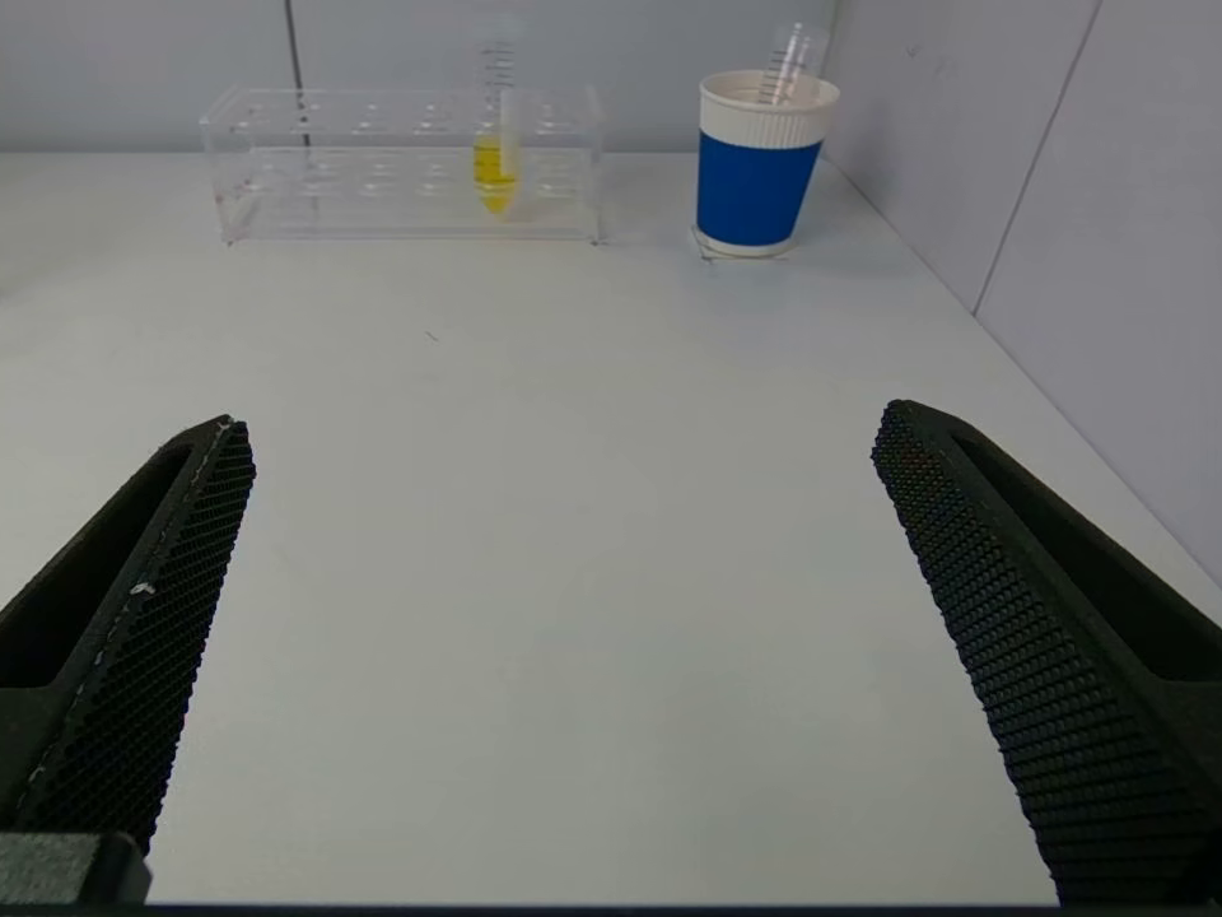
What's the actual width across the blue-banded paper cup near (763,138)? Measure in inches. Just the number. 2.5
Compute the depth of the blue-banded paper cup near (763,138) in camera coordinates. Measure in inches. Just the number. 17.7
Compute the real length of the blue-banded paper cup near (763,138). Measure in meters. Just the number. 0.090
